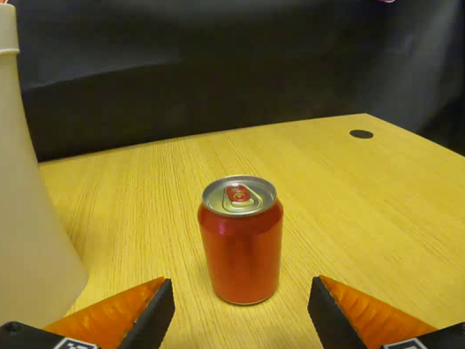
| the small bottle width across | no small bottle in this image |
